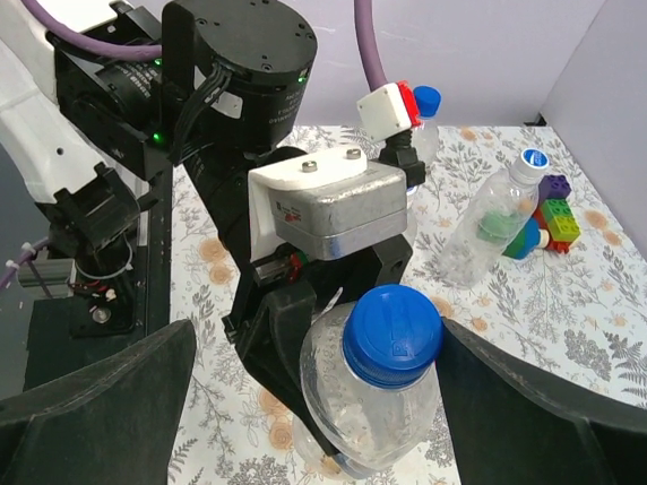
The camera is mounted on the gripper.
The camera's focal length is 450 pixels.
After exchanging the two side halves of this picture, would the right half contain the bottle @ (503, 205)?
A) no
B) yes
A
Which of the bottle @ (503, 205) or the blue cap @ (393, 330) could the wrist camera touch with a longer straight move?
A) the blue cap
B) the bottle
B
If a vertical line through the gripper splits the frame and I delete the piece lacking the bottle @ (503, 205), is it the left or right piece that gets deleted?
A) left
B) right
A
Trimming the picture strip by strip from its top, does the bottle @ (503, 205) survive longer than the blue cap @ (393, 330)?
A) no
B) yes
A
